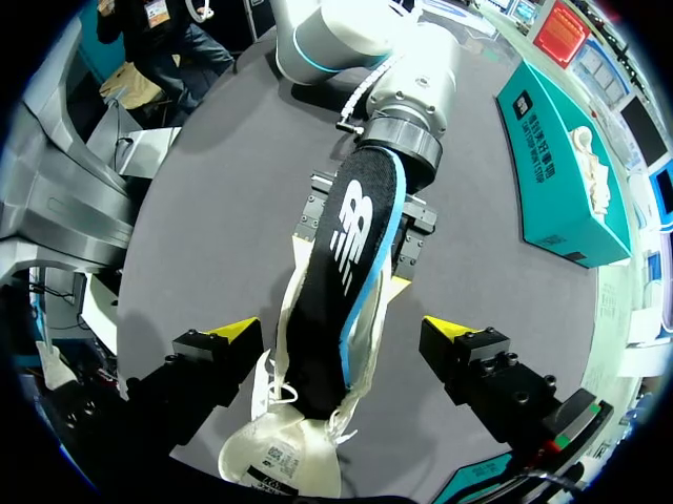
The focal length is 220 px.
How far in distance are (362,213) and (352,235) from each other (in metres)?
0.013

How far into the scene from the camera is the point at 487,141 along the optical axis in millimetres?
311

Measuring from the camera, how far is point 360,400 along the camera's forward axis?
8.39 inches

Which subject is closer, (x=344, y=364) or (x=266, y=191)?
(x=344, y=364)

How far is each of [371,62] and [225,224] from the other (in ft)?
0.897

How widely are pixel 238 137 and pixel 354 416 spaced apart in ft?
1.377

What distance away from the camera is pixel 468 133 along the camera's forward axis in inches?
12.26

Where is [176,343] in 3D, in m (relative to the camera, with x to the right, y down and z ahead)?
(-0.064, 0.040, 0.062)

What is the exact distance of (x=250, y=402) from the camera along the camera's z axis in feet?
0.675

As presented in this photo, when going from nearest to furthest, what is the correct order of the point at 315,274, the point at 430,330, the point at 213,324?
the point at 430,330 → the point at 315,274 → the point at 213,324

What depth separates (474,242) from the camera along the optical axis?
26.4 centimetres

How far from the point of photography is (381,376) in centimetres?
22.2

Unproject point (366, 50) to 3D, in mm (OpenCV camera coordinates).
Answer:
(28, -213, 179)

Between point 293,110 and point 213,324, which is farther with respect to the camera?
point 293,110

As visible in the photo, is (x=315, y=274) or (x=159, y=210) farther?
(x=159, y=210)

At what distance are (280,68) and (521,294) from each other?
489 millimetres

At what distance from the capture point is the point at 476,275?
0.253 meters

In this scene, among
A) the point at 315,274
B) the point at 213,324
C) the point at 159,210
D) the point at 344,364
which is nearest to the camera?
the point at 344,364

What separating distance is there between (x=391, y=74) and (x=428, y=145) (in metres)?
0.121

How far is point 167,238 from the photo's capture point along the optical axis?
24.9 cm

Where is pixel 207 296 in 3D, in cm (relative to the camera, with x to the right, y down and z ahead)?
(-16.5, 6.8, 23.5)

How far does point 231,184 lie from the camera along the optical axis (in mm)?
271

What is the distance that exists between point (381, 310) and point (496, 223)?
0.245m
